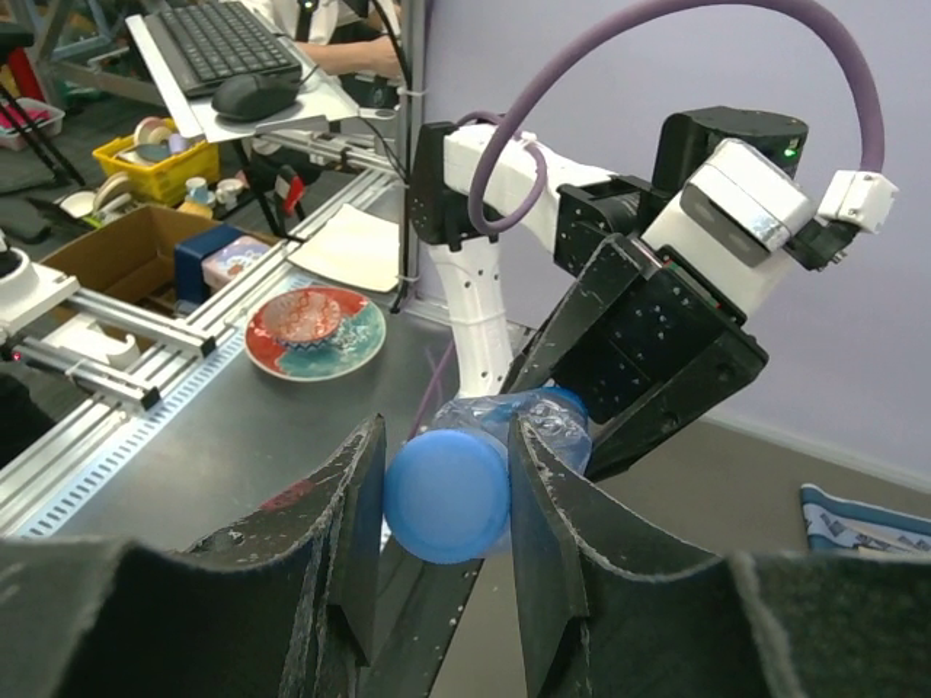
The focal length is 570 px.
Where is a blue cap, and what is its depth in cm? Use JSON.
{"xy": [447, 486], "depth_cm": 13.9}
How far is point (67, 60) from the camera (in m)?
3.044
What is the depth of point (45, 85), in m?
3.001
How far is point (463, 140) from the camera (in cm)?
50.3
